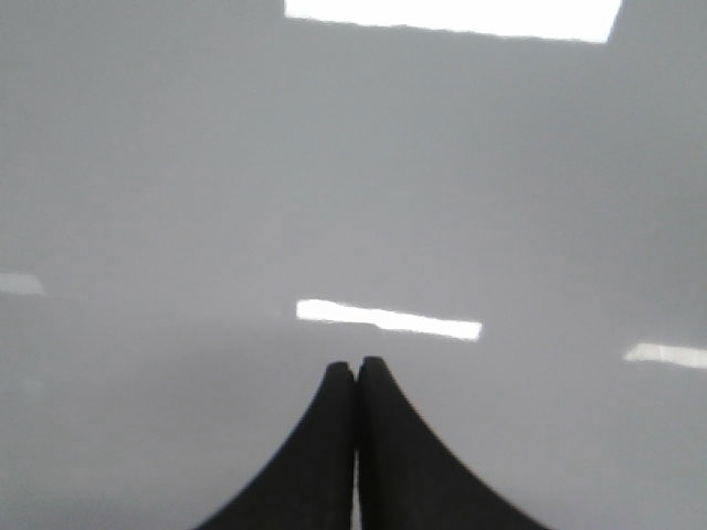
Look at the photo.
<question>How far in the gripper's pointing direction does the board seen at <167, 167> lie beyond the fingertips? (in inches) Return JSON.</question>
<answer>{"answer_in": 4.2}</answer>
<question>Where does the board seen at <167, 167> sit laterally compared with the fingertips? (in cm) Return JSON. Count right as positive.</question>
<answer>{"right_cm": -7.1}</answer>
